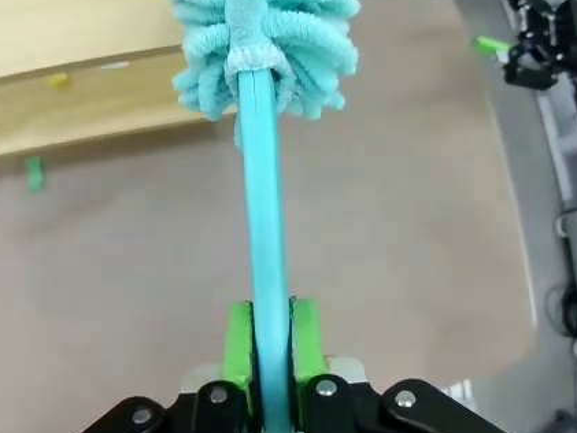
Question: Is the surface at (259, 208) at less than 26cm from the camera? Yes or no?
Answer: yes

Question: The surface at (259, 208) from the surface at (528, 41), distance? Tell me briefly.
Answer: About 49.1cm.

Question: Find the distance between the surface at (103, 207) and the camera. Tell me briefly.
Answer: 60.9cm, roughly.

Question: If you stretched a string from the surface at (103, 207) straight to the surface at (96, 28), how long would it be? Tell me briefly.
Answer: approx 35.5cm

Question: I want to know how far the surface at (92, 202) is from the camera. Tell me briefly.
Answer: Roughly 60.6cm from the viewpoint.

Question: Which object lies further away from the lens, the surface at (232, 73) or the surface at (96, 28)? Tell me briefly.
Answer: The surface at (96, 28) is deeper.

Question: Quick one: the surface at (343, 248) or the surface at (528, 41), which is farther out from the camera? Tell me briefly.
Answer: It would be the surface at (343, 248).

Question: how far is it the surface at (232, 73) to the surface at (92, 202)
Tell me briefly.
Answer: I get 52.9cm.

